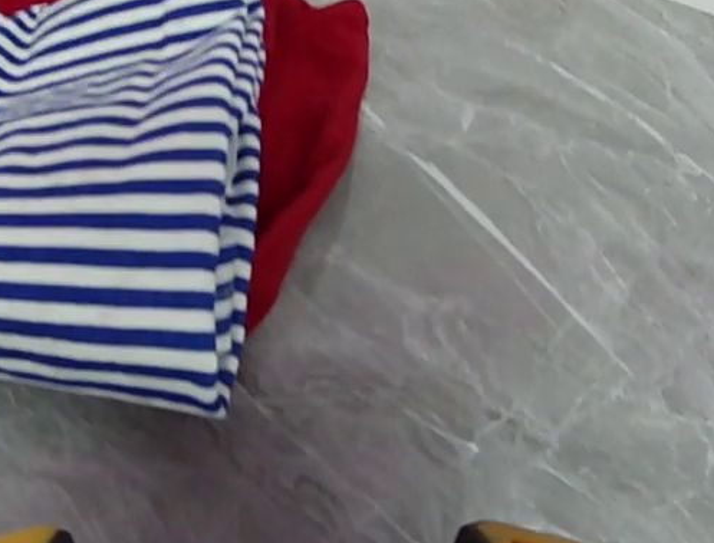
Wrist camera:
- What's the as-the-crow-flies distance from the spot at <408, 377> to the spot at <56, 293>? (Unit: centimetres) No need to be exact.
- 11 cm
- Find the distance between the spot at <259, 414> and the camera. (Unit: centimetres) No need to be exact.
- 18 cm
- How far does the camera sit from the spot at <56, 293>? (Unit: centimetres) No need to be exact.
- 14 cm
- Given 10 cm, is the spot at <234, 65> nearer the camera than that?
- No
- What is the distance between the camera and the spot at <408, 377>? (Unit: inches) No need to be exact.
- 8 in
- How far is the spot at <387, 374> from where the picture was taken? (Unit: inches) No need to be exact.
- 8 in
